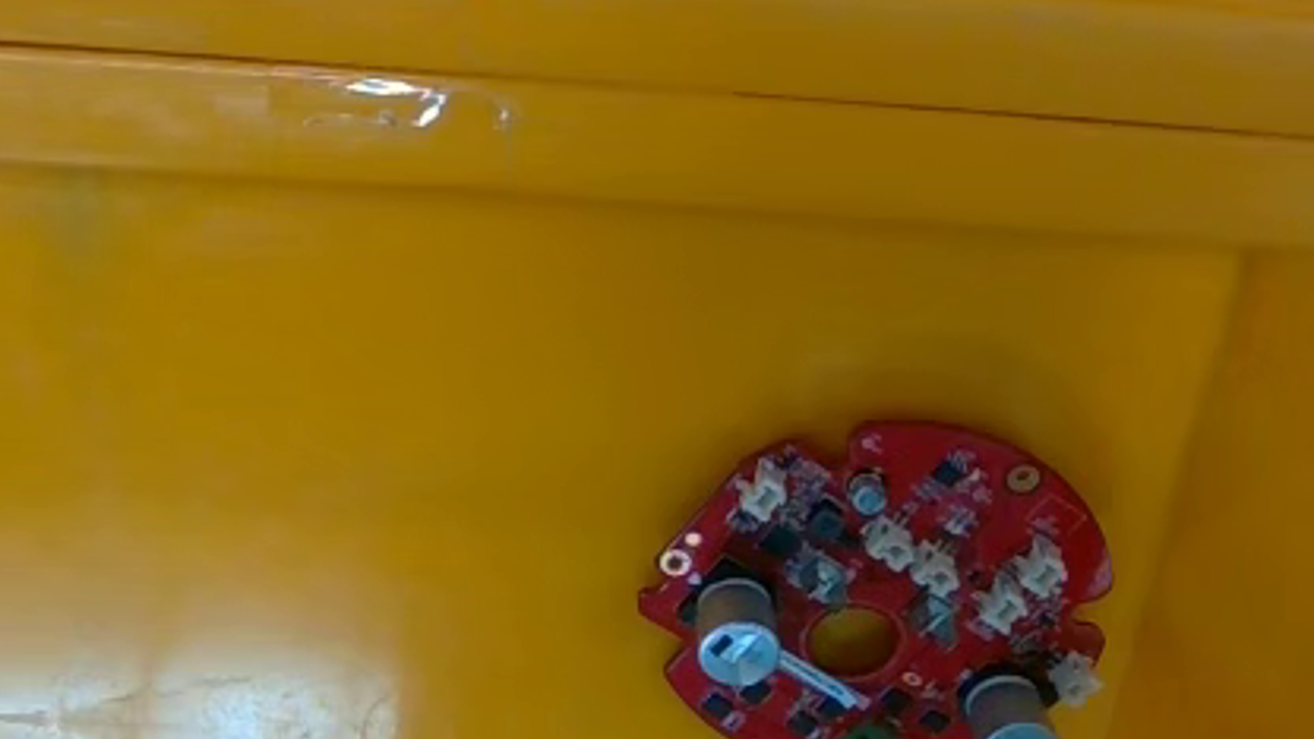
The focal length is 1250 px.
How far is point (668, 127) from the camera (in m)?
0.161
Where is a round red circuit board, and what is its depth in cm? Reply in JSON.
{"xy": [958, 557], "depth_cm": 24.4}
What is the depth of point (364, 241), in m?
0.230
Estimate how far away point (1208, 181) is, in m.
0.164
